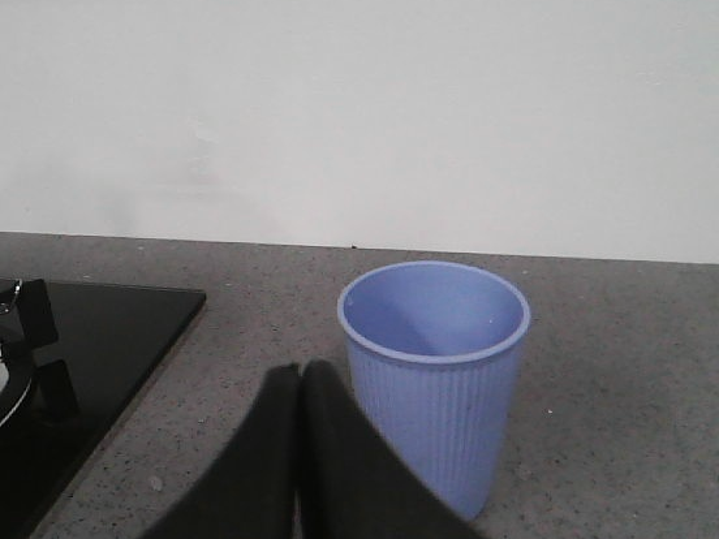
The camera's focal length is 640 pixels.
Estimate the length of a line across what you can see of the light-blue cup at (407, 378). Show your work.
True span ≈ 6.7 cm
Endpoints: (350, 365), (509, 401)
Span in the image = √((509 − 350)² + (401 − 365)²) = 163 px
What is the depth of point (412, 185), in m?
0.545
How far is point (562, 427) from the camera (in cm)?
35.5
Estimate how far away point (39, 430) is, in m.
0.375
